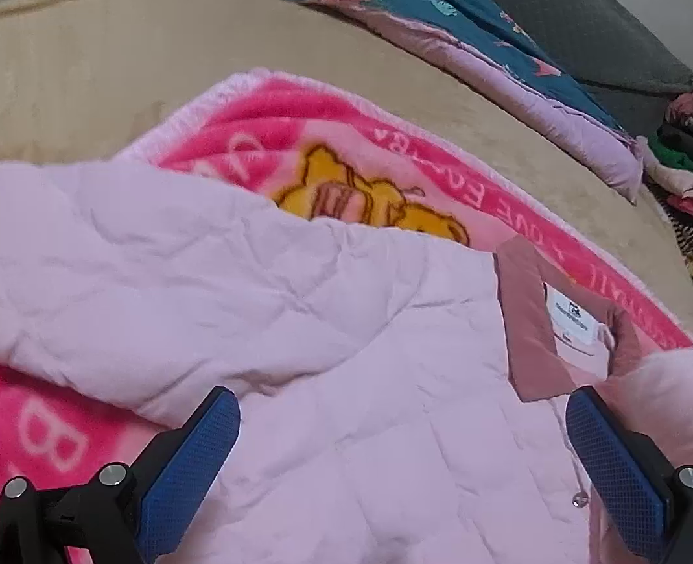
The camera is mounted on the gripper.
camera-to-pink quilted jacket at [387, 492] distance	20 cm.
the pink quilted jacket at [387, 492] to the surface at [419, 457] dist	3 cm.
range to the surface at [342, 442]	21 cm.
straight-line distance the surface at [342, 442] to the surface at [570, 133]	107 cm.
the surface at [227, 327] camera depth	22 cm.
